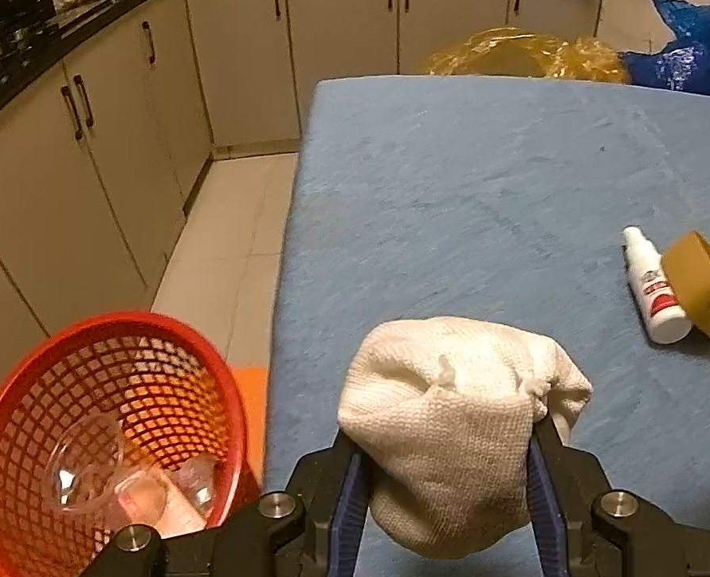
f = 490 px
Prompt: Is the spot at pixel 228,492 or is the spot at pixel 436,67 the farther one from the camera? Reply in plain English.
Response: The spot at pixel 436,67, by depth.

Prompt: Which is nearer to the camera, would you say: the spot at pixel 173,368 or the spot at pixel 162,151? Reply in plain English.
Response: Should be the spot at pixel 173,368.

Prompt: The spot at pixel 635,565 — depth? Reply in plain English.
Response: It's roughly 5.5 cm from the lens.

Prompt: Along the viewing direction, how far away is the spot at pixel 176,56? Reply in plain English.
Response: About 139.5 cm from the camera.

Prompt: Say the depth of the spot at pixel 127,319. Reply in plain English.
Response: Its depth is about 30.9 cm.

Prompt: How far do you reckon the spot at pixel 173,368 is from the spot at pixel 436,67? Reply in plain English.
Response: approx 90.5 cm

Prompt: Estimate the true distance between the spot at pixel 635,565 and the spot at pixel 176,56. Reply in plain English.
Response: Around 167.8 cm.

